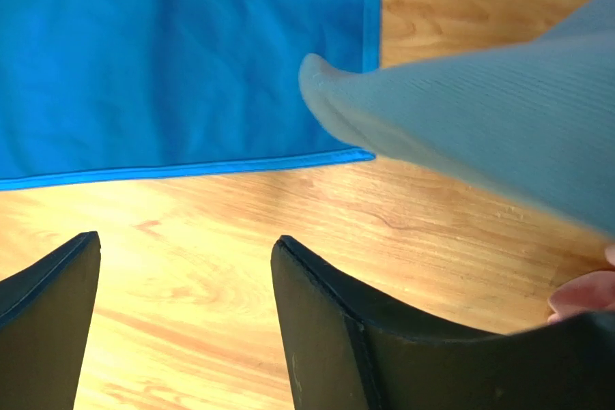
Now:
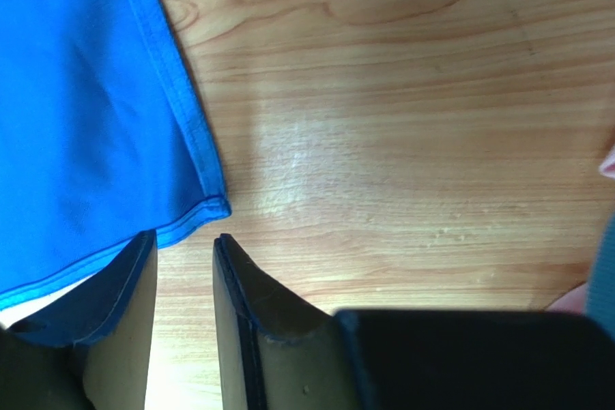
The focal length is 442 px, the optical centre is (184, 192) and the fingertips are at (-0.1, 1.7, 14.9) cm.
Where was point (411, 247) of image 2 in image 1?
[487, 214]
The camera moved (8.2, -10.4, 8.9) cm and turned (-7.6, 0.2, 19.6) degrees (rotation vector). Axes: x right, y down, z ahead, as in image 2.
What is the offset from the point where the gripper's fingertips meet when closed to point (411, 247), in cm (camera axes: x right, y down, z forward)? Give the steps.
Same point in image 1: (487, 214)
Lens distortion: small
Corrected for the turn = (487, 214) rotated by (7.6, -0.2, -19.6) degrees = (470, 52)
Parallax in y = 52 − 247 = -195 px
Pixels from centre = 52 − 192 = -140 px
Depth = (focal length × move down − pixels from centre × move ahead) ÷ parallax = (442 × (-10.4) − (-140) × 8.9) ÷ (-195) = (-4596.8 − (-1246)) ÷ (-195) = -3350.8 ÷ (-195) = 17.2 cm
Right of the camera = (x − centre x) × depth ÷ focal length = (411 − 184) × 17.2 ÷ 442 = 8.8 cm
Down from the camera = (y − centre y) × depth ÷ focal length = (247 − 192) × 17.2 ÷ 442 = 2.1 cm
Offset = (right, down, depth) − fingertips = (8.8, 2.1, 17.2) − (-0.1, 1.7, 14.9) = (8.9, 0.4, 2.3) cm
Would closing now pinch that exact spot? no
